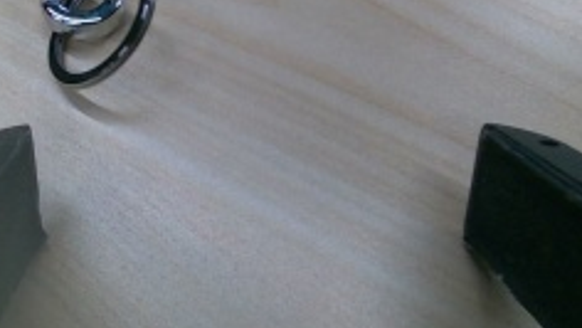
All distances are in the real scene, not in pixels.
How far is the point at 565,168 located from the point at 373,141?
4.3 centimetres

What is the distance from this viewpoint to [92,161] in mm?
106

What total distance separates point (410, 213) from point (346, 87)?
30 mm

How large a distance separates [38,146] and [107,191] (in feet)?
0.061

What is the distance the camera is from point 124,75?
115 mm

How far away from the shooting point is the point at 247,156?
111mm

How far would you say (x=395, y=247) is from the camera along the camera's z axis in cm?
10.8

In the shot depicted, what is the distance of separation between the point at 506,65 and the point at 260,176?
0.208ft

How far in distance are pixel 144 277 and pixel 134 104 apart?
37mm

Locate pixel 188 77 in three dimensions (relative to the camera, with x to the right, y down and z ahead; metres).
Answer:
(-0.023, -0.019, 0.117)

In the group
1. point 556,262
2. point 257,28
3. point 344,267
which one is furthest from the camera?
point 257,28

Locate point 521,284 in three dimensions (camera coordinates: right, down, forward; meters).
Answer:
(0.033, 0.017, 0.085)

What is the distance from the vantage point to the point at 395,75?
0.125 meters

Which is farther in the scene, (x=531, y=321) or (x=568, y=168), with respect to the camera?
(x=531, y=321)

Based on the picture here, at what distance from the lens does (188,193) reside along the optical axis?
0.349 ft

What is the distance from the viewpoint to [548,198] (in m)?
0.078

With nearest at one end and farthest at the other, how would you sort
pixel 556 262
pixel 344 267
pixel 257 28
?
1. pixel 556 262
2. pixel 344 267
3. pixel 257 28

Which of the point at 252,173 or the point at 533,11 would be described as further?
the point at 533,11

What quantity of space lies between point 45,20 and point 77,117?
0.028 m

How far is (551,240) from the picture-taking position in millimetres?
79

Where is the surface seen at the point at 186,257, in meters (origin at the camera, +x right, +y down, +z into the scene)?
(-0.020, 0.018, 0.101)

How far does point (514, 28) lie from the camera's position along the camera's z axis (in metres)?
0.134

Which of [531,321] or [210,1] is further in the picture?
[210,1]
